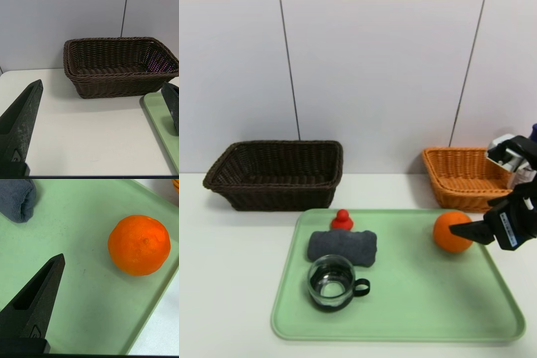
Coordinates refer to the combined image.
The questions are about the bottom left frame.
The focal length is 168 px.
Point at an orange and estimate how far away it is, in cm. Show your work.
Pixel: (139, 245)
Edges: (121, 269), (157, 220)
Span in the image = √((157 − 121)² + (269 − 220)²) = 61 px
True span ≈ 6.7 cm
Distance from the camera = focal length × true span / span in the image = 168 × 6.7 / 61 = 18.5 cm
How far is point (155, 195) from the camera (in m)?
0.248
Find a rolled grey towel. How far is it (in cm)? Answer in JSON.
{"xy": [0, 192], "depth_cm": 19.8}
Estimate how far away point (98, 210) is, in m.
0.251
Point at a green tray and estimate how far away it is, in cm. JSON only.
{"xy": [81, 306], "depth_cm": 23.1}
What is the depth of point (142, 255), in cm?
17.4
